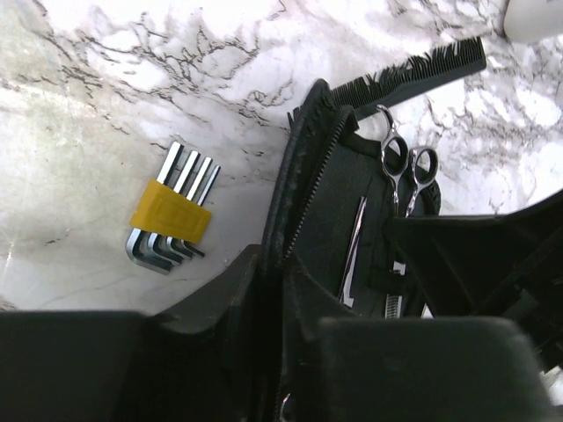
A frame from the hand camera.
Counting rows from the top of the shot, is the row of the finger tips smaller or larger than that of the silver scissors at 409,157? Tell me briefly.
The row number is larger for the finger tips.
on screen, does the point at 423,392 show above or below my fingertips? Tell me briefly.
In the picture, the point at 423,392 is below the fingertips.
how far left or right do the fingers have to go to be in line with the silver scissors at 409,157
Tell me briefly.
0.088 meters right or so.
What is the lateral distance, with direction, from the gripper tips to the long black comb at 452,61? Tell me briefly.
Around 0.124 meters right.
